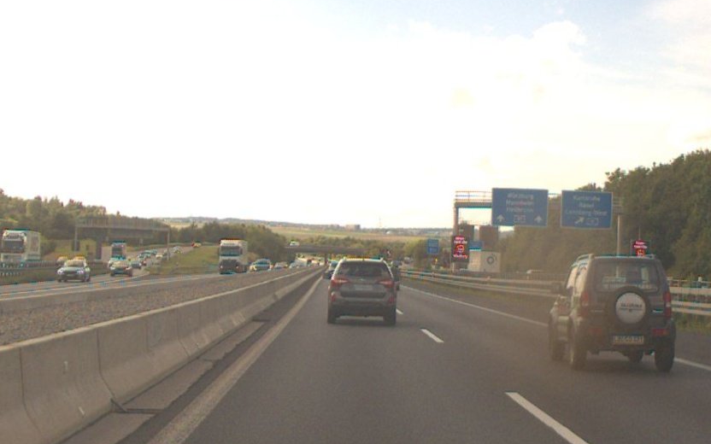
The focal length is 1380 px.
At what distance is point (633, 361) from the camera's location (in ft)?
65.6

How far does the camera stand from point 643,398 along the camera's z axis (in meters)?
16.8

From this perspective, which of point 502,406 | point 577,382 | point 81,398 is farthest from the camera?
point 577,382

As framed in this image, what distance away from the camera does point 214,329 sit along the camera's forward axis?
26.9m

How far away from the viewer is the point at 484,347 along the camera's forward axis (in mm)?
27159

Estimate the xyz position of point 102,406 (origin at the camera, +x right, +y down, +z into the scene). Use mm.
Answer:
(-2512, 1753, 13783)

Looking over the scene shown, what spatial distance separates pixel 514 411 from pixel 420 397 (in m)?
1.88

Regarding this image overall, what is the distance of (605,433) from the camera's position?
12973 millimetres

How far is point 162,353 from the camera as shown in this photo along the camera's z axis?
19.4m

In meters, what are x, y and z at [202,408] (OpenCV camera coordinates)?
(-1.65, 1.92, 14.89)

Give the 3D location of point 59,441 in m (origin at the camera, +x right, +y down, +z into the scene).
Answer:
(-2.48, 1.76, 11.63)

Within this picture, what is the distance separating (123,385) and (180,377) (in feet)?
13.2

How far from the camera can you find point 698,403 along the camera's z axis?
1594 cm

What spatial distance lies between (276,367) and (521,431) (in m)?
8.50

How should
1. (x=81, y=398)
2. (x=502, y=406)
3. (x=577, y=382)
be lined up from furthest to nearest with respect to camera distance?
(x=577, y=382)
(x=502, y=406)
(x=81, y=398)

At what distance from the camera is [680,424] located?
13.9 meters

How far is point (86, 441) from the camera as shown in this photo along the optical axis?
12255mm

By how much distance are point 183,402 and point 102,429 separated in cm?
248

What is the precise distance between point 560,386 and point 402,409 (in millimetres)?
3896

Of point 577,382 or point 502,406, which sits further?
point 577,382

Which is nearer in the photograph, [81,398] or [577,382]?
[81,398]

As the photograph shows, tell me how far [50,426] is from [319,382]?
725cm
